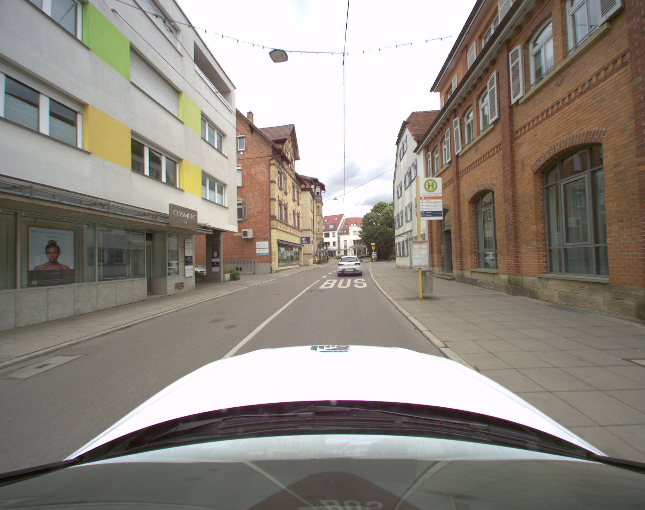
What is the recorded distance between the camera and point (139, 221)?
24.4 ft

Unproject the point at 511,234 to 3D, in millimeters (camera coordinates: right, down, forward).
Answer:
(5811, -595, 7581)

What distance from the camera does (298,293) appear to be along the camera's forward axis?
32.9 ft

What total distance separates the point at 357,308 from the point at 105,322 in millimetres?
6378

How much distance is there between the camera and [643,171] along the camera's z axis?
4283 millimetres

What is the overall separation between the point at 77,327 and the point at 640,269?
37.6 feet

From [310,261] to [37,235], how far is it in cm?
3237

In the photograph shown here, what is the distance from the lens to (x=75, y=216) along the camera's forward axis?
6302mm

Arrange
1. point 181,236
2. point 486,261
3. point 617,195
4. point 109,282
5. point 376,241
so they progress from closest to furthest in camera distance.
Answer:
point 617,195 < point 109,282 < point 486,261 < point 181,236 < point 376,241

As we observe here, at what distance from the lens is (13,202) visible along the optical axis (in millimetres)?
4870

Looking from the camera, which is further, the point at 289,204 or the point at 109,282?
the point at 289,204

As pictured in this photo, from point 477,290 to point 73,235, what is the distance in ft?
42.3

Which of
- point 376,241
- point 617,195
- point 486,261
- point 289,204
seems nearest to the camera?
point 617,195

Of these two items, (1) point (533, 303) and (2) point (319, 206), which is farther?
(2) point (319, 206)

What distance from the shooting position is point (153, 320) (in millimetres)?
6143

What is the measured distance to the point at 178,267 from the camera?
34.0 ft

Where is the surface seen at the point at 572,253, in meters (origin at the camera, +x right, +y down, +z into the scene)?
(6.47, 0.00, 6.36)

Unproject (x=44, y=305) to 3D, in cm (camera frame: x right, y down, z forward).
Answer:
(-690, 126, 590)

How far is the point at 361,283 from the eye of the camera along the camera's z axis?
41.0 feet

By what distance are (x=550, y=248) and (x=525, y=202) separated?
1.46 m

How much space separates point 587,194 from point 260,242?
68.5 ft

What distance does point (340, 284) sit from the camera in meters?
12.3

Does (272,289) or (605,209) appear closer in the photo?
(605,209)
